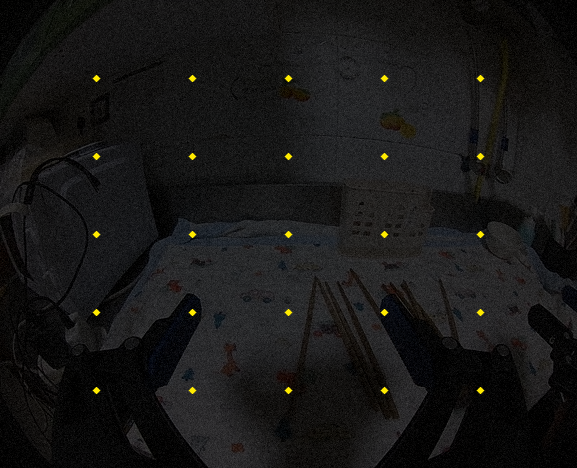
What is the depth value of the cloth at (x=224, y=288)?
The camera is 35.1 cm from the cloth at (x=224, y=288).

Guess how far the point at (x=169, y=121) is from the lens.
Approximately 42.7 cm.

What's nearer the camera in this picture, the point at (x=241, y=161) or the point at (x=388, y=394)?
The point at (x=388, y=394) is closest.

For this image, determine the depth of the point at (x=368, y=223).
It's about 39.7 cm away.

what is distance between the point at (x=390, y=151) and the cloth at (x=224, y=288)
~46.5 cm

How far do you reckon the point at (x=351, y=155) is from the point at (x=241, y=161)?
25.0 cm

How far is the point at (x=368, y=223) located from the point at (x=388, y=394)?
Close to 29.6 cm.

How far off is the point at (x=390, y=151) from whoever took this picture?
Its depth is about 46.4 cm.

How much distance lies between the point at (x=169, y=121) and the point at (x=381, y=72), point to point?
It comes to 50.9 cm.

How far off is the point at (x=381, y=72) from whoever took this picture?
I'd say 37.5 cm.

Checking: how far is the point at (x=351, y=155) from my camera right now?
Looks like 47.4 cm.

